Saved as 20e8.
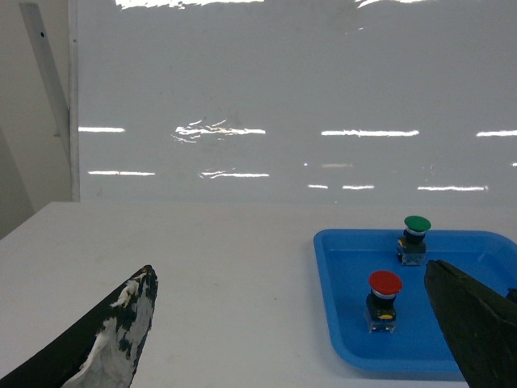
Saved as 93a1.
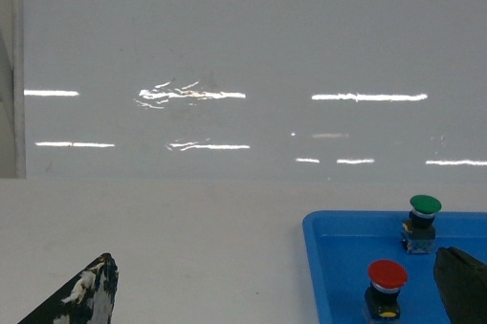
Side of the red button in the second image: right.
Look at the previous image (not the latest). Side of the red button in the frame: right.
